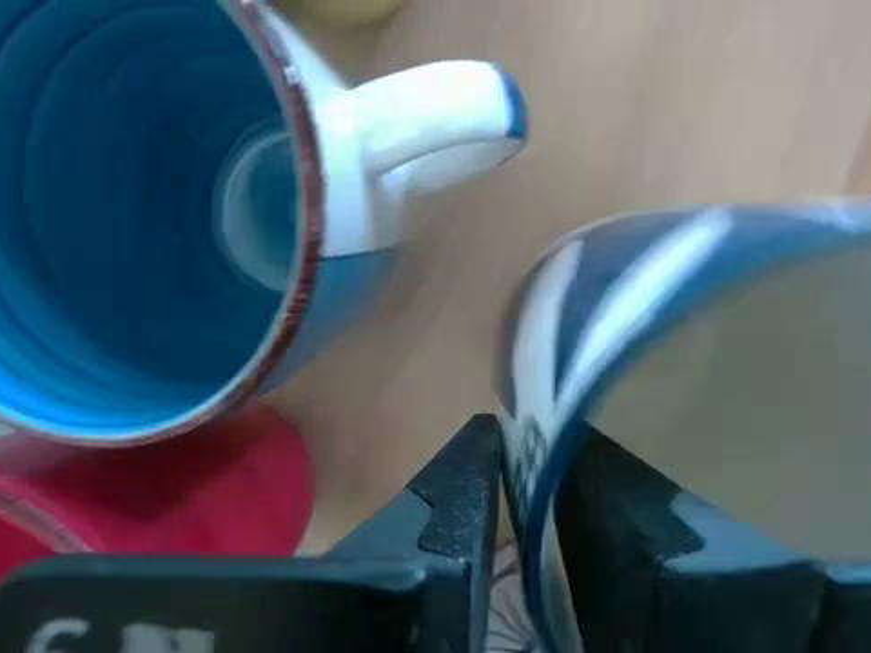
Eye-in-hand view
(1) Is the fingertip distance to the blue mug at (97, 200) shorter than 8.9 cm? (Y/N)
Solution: N
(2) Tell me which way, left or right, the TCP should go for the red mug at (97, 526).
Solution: Left.
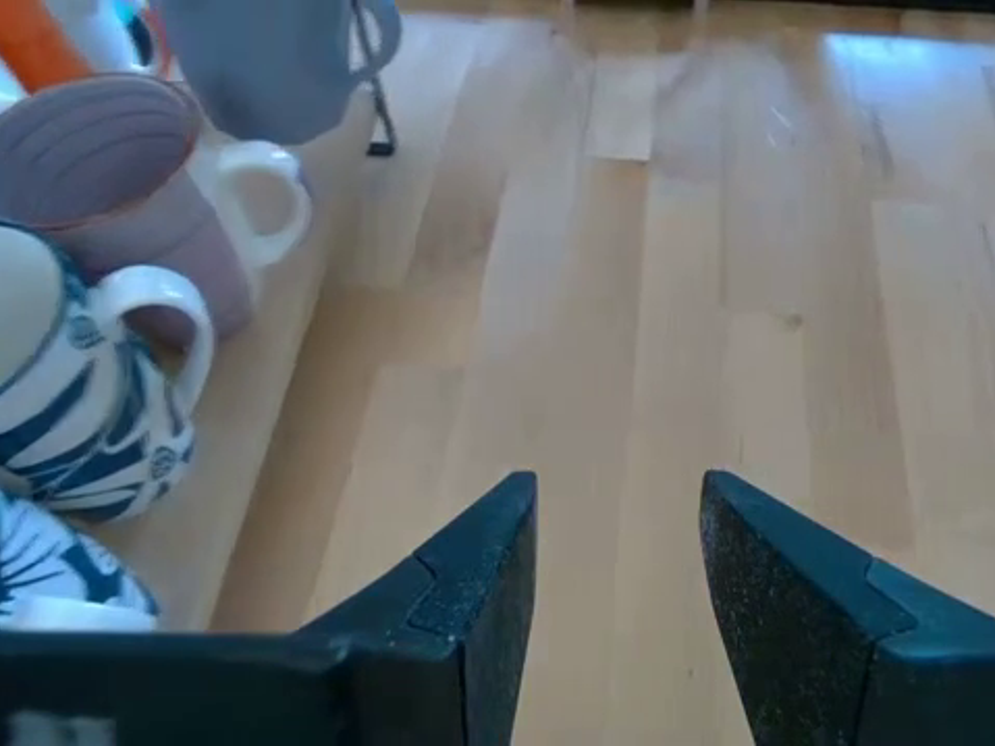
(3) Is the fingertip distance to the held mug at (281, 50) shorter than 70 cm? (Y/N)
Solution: Y
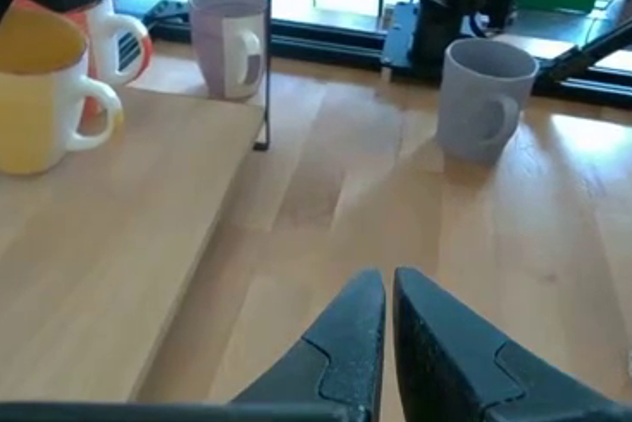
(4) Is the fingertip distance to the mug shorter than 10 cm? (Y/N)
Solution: N
